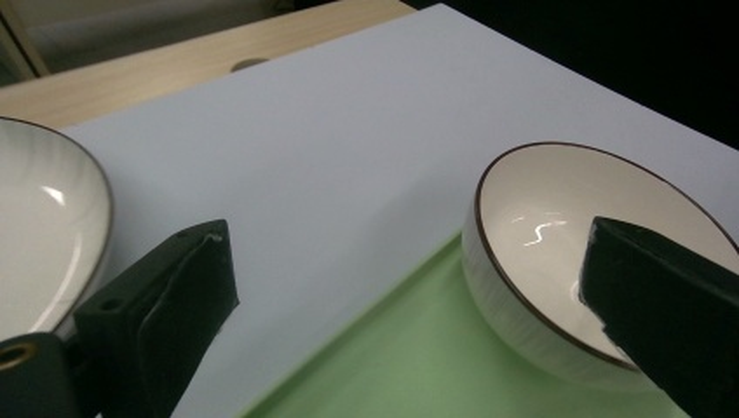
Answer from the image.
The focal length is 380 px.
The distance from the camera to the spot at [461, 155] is 27.4 cm.
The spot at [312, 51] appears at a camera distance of 33.7 cm.
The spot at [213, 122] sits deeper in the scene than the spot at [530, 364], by 8.4 cm.
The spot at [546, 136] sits 30.1 cm from the camera.
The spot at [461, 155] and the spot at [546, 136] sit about 8.2 cm from each other.
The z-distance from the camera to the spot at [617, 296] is 7.7 cm.
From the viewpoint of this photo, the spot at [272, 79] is 30.4 cm away.
